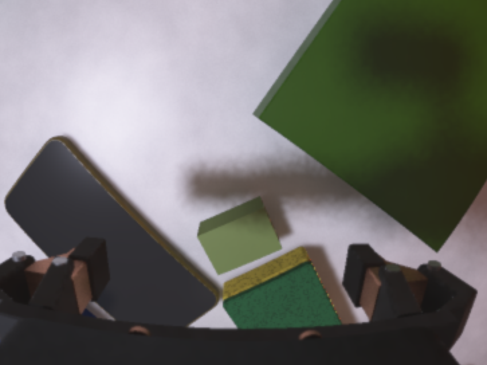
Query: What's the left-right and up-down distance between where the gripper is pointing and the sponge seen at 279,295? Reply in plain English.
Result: Move 2.9 centimeters right and 5.4 centimeters down.
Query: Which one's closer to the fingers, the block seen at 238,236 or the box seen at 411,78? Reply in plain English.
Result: The block is the nearer one.
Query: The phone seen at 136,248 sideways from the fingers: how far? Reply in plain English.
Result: 5.5 centimeters left to line up with the phone seen at 136,248.
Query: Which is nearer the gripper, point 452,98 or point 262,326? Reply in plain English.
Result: It's point 262,326 that's closer.
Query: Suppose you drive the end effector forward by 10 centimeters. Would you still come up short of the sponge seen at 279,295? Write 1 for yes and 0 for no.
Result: 0
